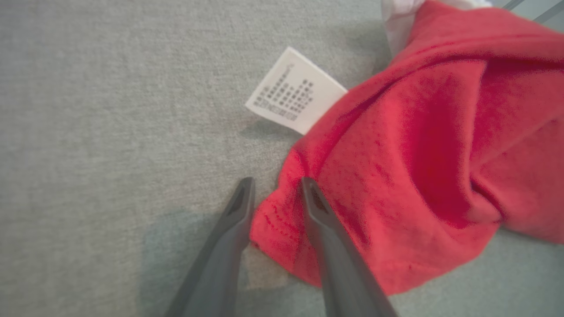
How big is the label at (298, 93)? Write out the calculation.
Real span ≈ 2.6 cm
Endpoints: (276, 122), (318, 67)
Span in pixels = sqrt((318 - 276)^2 + (122 - 67)^2) = 69 px
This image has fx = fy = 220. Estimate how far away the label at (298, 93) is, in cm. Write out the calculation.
Distance = focal length * real span / span in pixels = 220 * 2.6 / 69 = 8.3 cm
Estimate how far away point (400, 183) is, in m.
0.085
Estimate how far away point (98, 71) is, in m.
0.083
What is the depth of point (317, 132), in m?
0.100
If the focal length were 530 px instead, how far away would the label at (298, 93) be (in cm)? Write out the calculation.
Distance = focal length * real span / span in pixels = 530 * 2.6 / 69 = 20.0 cm
